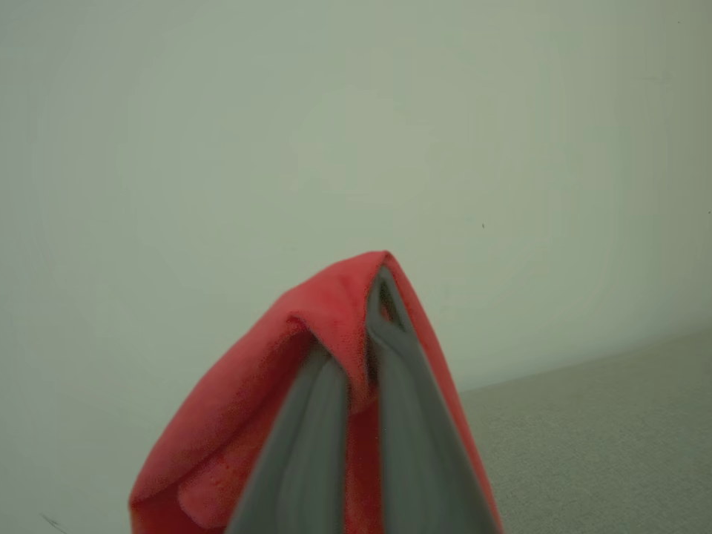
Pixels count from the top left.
true distance the spot at pixel (557, 100) to the spot at pixel (291, 111) (inches) = 16.9
closest between the spot at pixel (135, 411) and the spot at pixel (692, 405) = spot at pixel (692, 405)
real distance the spot at pixel (43, 136) to the spot at pixel (210, 156) (inches) = 8.8
the spot at pixel (557, 100) z-depth (inches) = 23.5
the spot at pixel (156, 191) distance from the spot at pixel (135, 411) (inches) = 14.4
